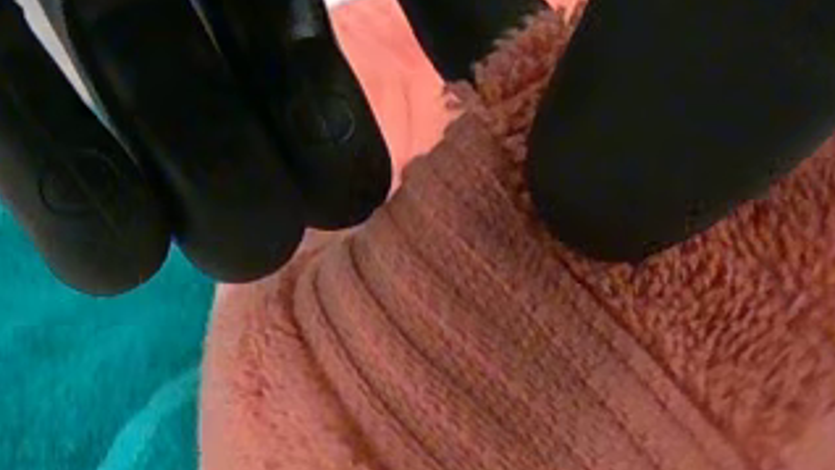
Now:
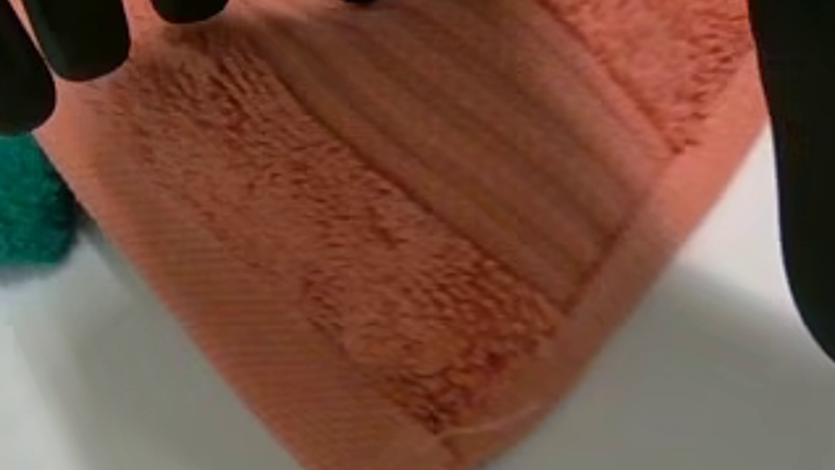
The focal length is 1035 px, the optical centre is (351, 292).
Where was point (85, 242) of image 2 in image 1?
out of view
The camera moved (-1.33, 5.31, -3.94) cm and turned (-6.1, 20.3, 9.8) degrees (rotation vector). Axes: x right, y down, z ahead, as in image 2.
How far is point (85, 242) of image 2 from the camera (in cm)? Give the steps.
Match in image 1: out of view, so can't triangulate
Estimated depth: about 20.8 cm
